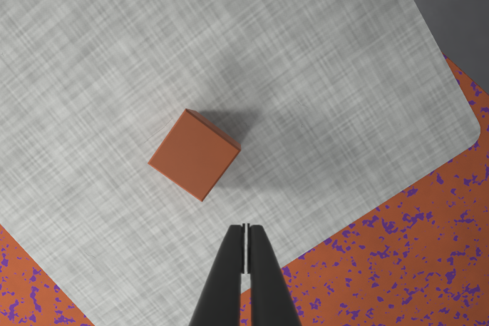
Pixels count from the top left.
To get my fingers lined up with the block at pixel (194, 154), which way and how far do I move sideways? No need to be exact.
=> 4 cm to the left
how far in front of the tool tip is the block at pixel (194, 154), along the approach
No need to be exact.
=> 7 cm
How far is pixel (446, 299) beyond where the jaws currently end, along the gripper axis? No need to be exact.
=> 12 cm
